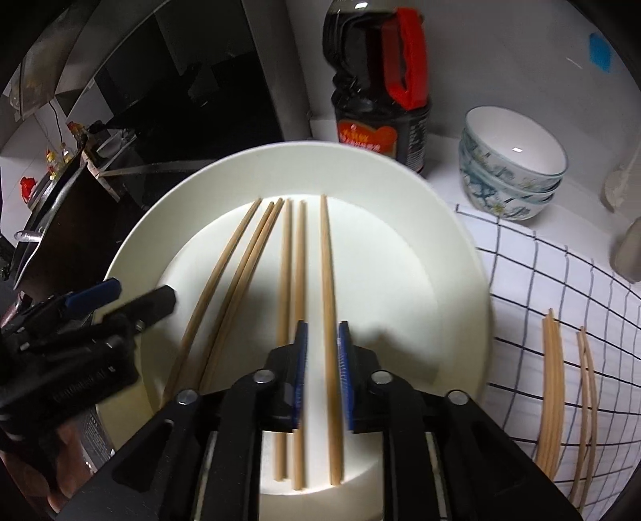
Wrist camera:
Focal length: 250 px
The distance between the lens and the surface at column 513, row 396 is 13.5 centimeters.
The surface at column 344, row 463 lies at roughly 12.0 centimeters from the camera.
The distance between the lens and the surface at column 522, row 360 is 14.8 centimeters.
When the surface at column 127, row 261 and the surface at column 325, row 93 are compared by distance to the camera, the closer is the surface at column 127, row 261.
